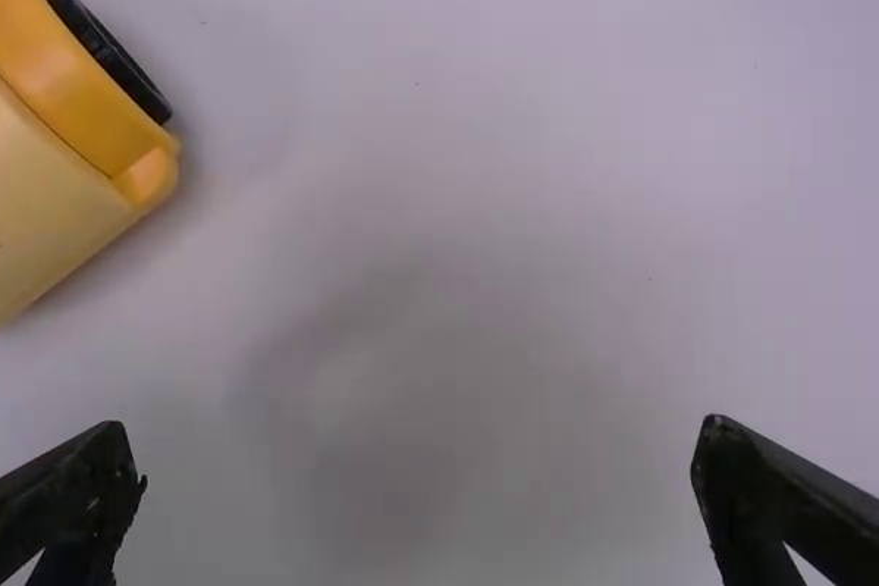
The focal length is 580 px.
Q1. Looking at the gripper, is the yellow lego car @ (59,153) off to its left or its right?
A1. left

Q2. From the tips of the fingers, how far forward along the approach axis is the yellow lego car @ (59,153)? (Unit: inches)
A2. about 0.3 inches

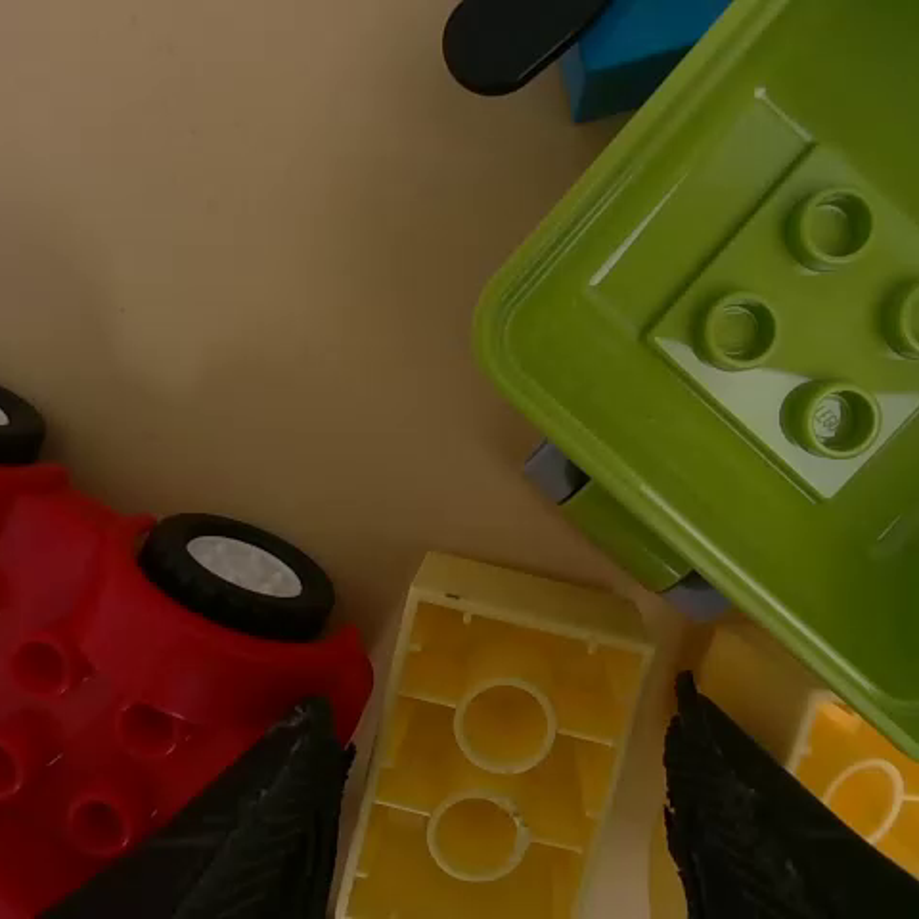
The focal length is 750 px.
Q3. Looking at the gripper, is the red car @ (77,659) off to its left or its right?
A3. left

